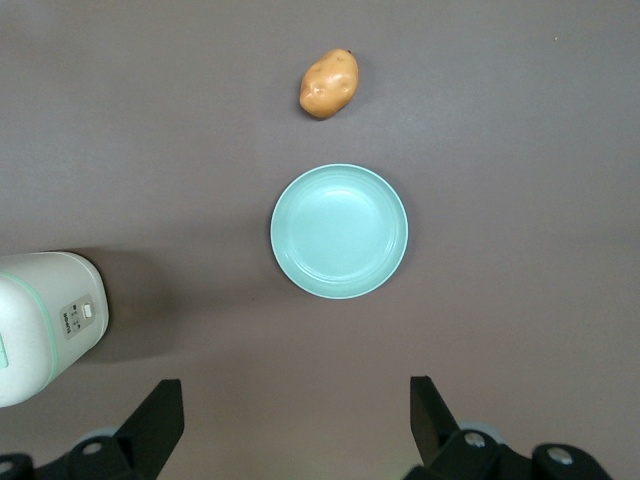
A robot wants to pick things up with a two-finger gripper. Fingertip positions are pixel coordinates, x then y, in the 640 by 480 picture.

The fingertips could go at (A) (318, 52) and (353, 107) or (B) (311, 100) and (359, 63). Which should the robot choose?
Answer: A

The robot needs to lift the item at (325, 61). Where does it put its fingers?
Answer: [[309, 59], [349, 112]]

